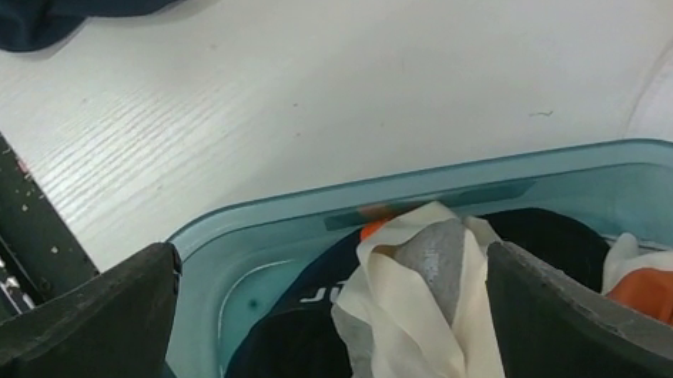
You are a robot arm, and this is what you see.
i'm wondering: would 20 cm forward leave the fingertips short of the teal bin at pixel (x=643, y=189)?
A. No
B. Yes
A
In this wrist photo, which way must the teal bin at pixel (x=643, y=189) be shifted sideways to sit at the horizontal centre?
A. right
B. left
B
